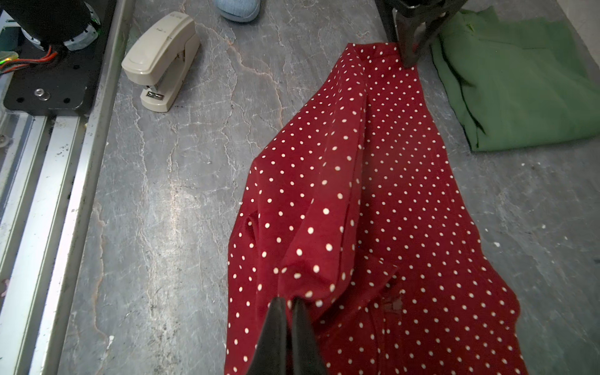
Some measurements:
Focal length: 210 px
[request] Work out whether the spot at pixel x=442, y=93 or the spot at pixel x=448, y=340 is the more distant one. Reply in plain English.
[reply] I think the spot at pixel x=442, y=93.
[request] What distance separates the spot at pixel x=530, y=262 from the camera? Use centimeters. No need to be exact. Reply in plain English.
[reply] 22 cm from the camera.
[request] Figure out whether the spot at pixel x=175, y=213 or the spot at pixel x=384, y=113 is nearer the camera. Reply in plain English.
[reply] That would be the spot at pixel x=175, y=213.
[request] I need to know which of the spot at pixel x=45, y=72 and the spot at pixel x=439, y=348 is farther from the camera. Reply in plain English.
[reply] Probably the spot at pixel x=45, y=72.
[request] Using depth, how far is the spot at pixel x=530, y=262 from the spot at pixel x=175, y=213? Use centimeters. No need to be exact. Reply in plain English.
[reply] Just about 37 cm.
